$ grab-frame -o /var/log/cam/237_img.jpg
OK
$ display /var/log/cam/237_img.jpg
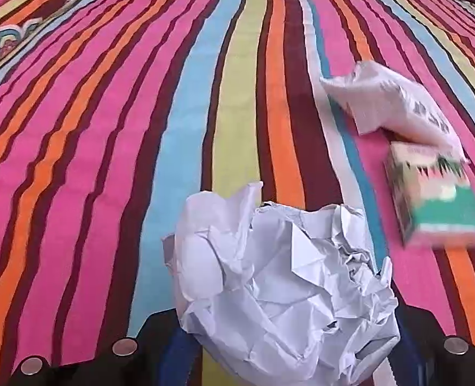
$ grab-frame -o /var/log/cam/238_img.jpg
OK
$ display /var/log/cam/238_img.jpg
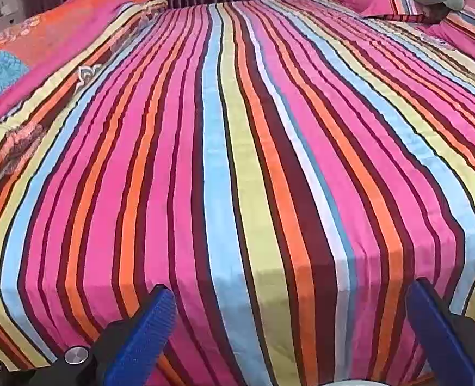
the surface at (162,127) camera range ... 0.506 m.
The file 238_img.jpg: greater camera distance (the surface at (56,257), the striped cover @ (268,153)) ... The striped cover @ (268,153).
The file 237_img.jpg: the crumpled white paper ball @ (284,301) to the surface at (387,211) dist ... 0.137 m.
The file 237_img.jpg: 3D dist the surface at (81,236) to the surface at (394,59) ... 0.347 m.
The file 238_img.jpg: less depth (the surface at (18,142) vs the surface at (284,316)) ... The surface at (284,316).
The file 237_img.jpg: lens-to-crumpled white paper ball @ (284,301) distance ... 0.079 m.
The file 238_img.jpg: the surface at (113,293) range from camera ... 0.311 m.
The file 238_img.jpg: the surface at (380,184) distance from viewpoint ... 0.357 m.
